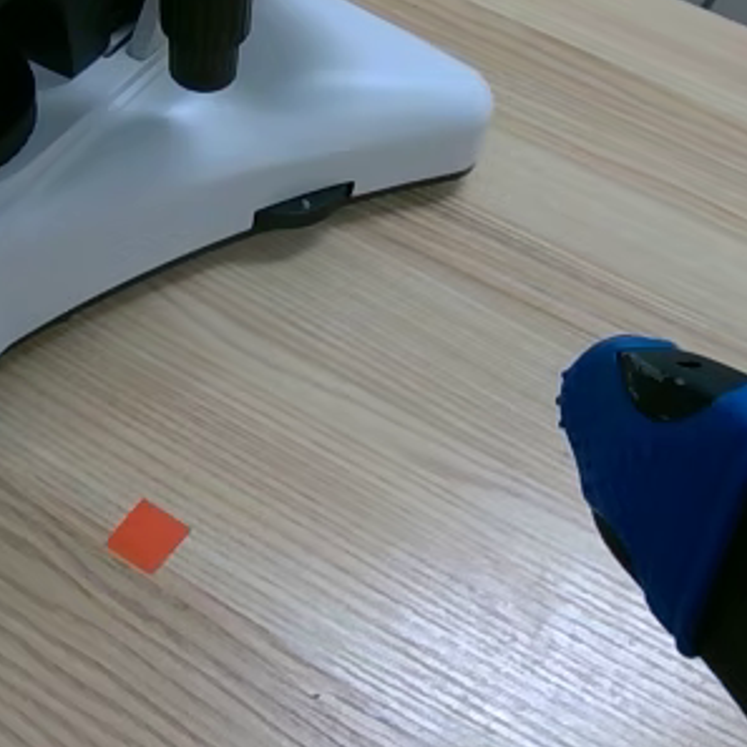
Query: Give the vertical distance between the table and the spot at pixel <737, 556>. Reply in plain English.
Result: Its height is 20.6 centimetres.
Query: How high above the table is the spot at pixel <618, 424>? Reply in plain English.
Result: Its height is 20.1 centimetres.
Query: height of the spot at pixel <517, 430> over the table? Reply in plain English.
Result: It's 0.0 centimetres up.
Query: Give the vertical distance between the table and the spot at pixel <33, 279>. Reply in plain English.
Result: It's 4.1 centimetres up.
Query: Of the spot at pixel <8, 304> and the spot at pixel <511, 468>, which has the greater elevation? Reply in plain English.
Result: The spot at pixel <8, 304> is higher.
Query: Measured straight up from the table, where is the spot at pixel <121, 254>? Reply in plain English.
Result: It's 3.2 centimetres up.
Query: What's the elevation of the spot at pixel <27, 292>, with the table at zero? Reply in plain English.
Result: It's 3.8 centimetres up.
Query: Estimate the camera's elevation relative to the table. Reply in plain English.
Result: The camera is at 28.9 centimetres.
